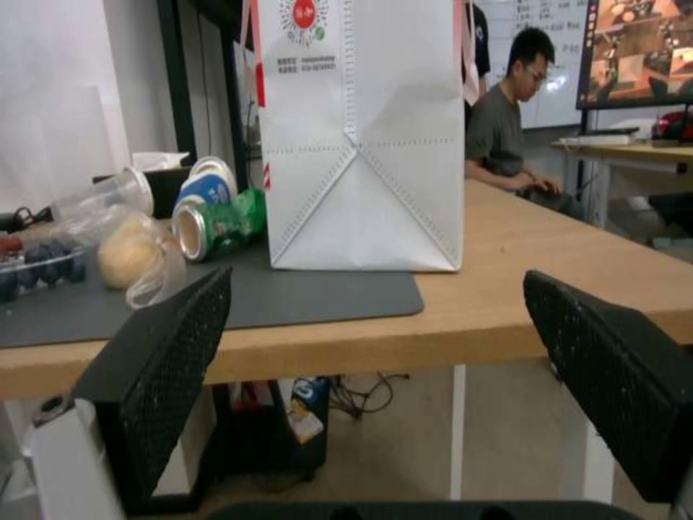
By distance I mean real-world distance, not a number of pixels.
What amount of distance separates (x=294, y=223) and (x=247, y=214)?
14.2 centimetres

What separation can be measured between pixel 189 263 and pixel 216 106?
3.675 feet

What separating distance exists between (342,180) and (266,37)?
12.5 centimetres

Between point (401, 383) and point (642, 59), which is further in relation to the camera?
point (401, 383)

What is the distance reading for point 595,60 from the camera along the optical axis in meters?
1.123

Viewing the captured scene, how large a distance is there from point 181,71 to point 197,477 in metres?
0.928

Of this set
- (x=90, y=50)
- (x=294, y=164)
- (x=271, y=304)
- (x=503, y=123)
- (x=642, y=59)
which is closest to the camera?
(x=271, y=304)

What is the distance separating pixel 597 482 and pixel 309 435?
3.187ft

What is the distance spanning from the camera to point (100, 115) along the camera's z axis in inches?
32.20

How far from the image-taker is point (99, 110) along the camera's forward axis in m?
0.816

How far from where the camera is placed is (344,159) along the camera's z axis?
0.339 meters

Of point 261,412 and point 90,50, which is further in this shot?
point 261,412

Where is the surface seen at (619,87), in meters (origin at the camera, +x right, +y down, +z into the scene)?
(0.866, -0.419, 1.092)

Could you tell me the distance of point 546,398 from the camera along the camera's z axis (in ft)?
4.550

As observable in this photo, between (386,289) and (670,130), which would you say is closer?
(386,289)

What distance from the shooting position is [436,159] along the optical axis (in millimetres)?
315

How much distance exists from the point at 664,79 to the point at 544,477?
97.2cm

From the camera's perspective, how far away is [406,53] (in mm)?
306

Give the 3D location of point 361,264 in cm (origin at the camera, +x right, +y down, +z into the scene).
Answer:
(1.5, 0.1, 34.8)

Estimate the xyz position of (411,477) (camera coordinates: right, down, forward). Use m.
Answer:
(0.210, 0.518, 1.124)

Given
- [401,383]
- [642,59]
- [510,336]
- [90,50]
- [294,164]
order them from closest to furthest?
[510,336] → [294,164] → [90,50] → [642,59] → [401,383]

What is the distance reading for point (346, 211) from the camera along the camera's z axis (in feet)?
1.137

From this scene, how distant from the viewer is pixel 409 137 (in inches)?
12.53
